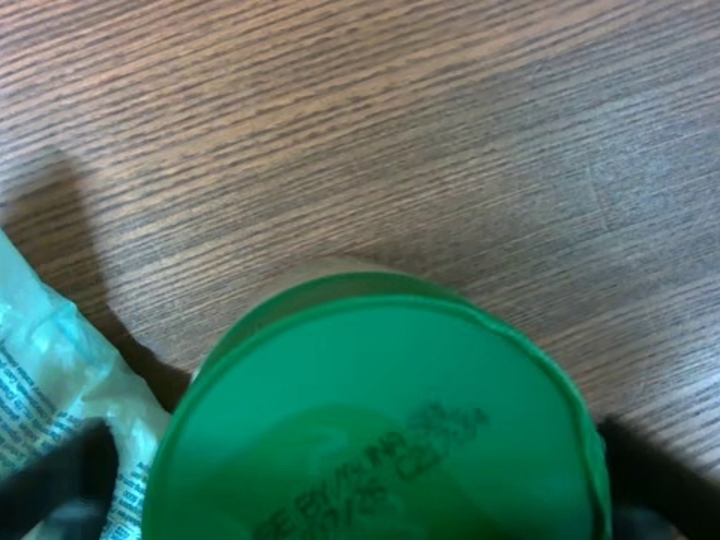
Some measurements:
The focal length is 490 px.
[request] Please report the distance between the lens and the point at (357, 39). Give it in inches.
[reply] About 5.9 inches.
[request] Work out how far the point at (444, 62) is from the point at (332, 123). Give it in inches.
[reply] Around 1.6 inches.
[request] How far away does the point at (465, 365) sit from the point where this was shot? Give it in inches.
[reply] It's 2.7 inches away.
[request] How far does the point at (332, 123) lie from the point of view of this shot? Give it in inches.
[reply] Estimated at 5.9 inches.
